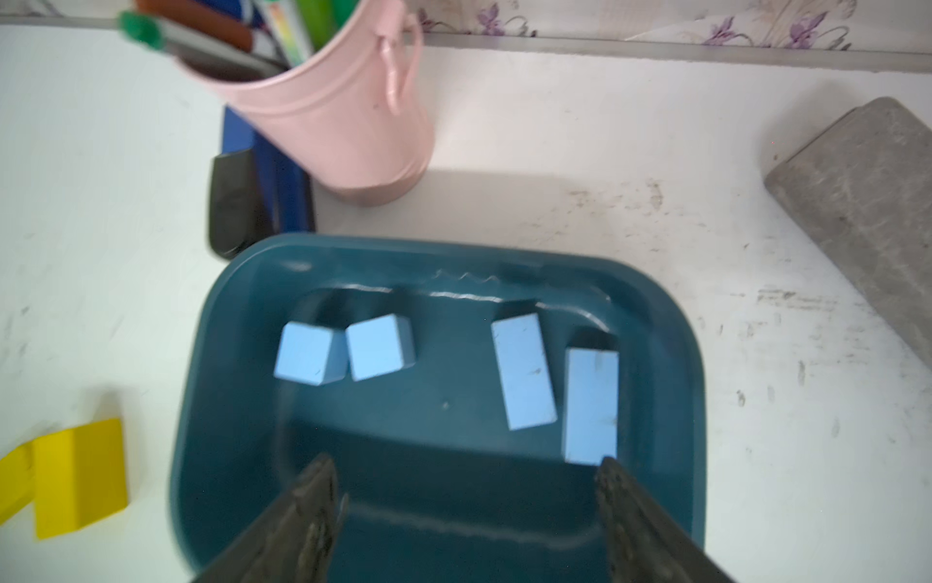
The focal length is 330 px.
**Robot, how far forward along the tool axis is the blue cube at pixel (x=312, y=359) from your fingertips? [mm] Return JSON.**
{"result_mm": 93}

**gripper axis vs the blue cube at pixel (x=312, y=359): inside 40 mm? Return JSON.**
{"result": false}

